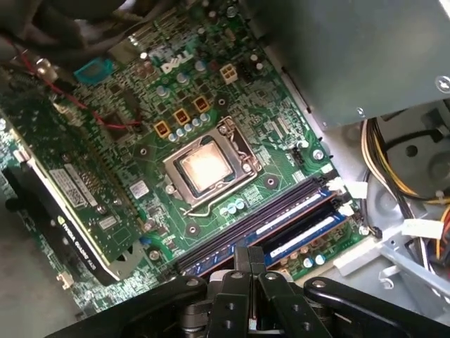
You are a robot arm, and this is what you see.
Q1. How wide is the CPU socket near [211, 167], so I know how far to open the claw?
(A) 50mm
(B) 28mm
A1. A

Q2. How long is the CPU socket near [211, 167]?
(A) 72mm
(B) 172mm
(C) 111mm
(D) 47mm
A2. A

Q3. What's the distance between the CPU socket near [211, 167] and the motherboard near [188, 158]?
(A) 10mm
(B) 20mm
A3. B

